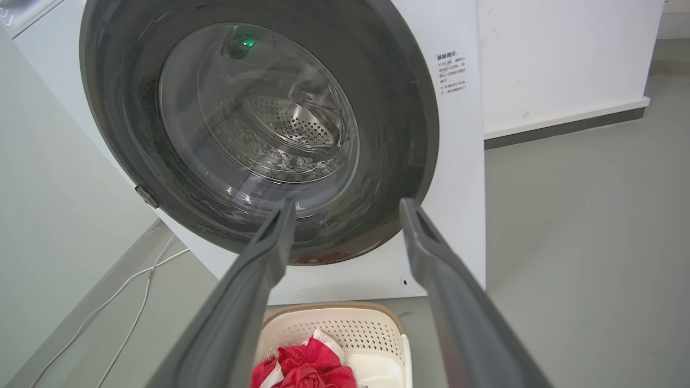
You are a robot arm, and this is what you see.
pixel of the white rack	not in the image
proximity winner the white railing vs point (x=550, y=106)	not in this picture
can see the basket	YES
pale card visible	NO
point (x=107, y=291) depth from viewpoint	1.09 meters
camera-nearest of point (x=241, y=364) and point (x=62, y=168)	point (x=241, y=364)
